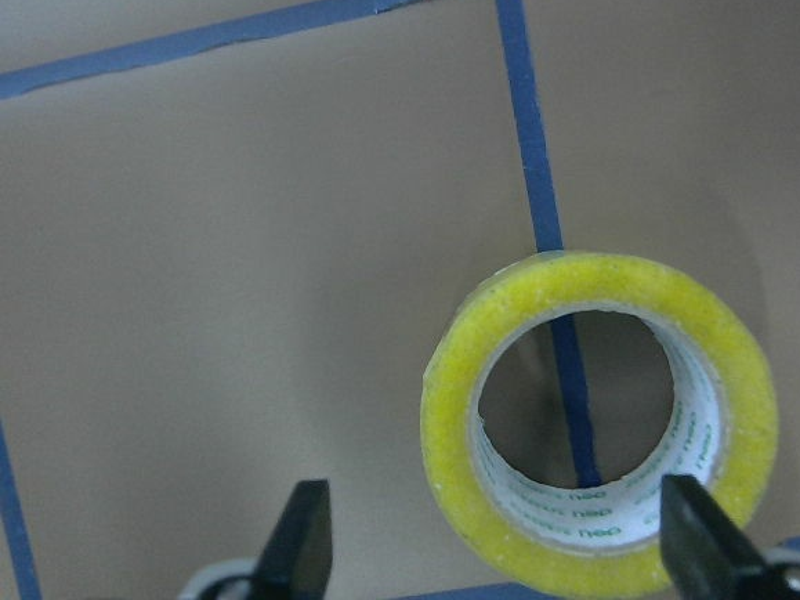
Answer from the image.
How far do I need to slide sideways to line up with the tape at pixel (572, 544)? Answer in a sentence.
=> The side-to-side move that centers the gripper on the tape at pixel (572, 544) is 3.0 centimetres right.
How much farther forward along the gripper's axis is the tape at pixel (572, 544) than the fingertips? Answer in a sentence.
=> Looking down the gripper's axis, the fingertips are behind the tape at pixel (572, 544) by 4.7 centimetres.
